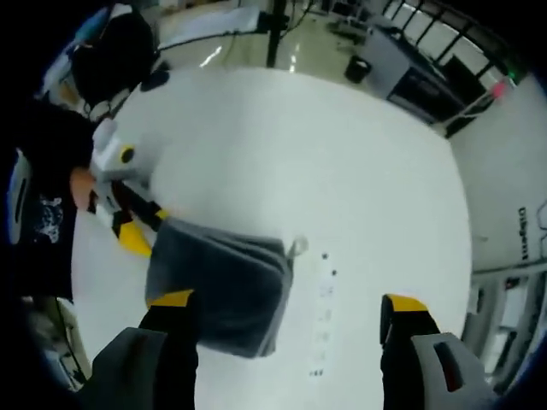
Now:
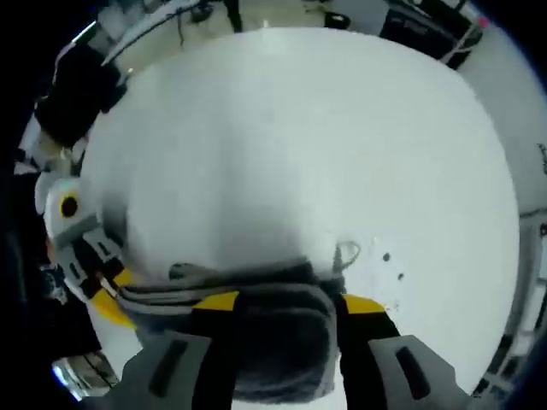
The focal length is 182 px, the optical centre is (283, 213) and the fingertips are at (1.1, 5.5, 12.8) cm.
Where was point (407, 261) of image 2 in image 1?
[346, 266]
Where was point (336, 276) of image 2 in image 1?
[291, 258]
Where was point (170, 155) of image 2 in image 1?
[192, 145]
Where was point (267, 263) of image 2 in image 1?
[245, 237]
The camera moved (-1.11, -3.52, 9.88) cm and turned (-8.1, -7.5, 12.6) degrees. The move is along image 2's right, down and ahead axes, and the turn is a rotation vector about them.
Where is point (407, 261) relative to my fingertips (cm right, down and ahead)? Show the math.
In image 1: (346, 266)
Lens distortion: too large to triangulate
Estimated depth: about 17.8 cm
Right of the camera: about 14.9 cm
Down from the camera: about 5.9 cm
Offset = (right, down, depth) - fingertips = (14.9, 5.9, 17.8) - (1.1, 5.5, 12.8) = (13.8, 0.4, 5.0) cm
If I closed now, would that point be between the fingertips? no
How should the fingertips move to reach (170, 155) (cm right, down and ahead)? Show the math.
In image 1: (192, 145)
Lens distortion: noticeable, but triangulation still works here
With the camera's turn undone = (192, 145) rotated by (8.1, 7.5, -12.6) degrees = (201, 139)
Shift in x = 201 - 170 = 31 px
Pixels from centre = 201 - 283 = -82 px
Depth = (focal length * move right - pixels from centre * move ahead) / shift = (182 * (-1.11) - (-82) * 9.88) / 31 = (-202.02 - (-810.16)) / 31 = 608.14 / 31 = 19.6 cm
Right of the camera: about -14.8 cm
Down from the camera: about -7.5 cm
Offset = (right, down, depth) - fingertips = (-14.8, -7.5, 19.6) - (1.1, 5.5, 12.8) = (-15.9, -13.0, 6.8) cm
If I closed now, would that point be between the fingertips? no
